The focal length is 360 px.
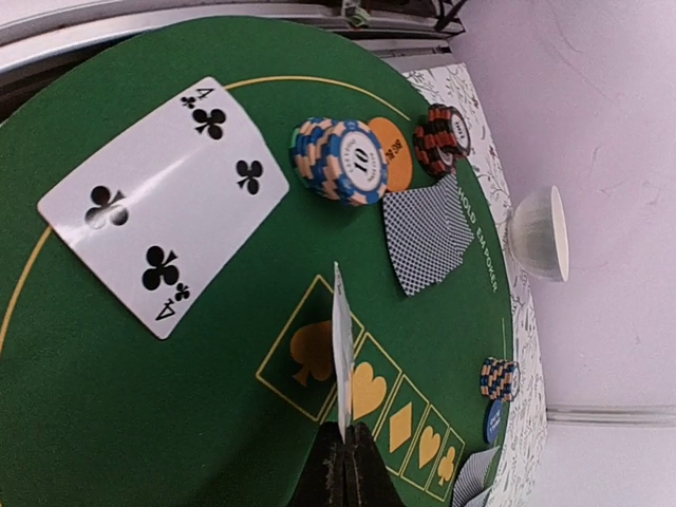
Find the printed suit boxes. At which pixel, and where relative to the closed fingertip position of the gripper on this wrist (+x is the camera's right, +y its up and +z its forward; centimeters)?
(364, 391), offset (1.2, -2.1, 8.6)

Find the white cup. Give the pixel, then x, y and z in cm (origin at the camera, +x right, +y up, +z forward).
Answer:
(539, 232), at (21.4, 2.0, 34.6)

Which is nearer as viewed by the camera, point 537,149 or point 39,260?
point 39,260

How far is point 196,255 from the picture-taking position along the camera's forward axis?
0.387 ft

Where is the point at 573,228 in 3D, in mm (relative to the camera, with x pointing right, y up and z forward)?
(343, 33, 453)

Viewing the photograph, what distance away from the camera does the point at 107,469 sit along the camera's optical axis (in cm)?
8.4

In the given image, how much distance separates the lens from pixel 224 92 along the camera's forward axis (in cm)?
13.0

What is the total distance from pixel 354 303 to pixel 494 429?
0.259 m

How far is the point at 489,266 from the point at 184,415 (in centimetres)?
30.4

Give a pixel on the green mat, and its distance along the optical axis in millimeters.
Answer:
[126,400], 95 millimeters

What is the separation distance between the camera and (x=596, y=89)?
0.346 meters

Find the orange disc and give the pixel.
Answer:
(394, 151)

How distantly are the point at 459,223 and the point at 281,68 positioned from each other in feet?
0.623

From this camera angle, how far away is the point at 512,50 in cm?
38.5

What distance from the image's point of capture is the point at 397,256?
0.208m

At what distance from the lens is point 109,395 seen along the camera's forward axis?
0.298ft

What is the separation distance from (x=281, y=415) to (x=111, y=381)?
7.2 centimetres

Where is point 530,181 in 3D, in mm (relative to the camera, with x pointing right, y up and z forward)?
(273, 100, 460)

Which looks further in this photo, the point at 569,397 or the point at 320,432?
the point at 569,397

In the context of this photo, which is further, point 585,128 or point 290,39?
point 585,128

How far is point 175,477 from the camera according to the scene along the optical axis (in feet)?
0.331
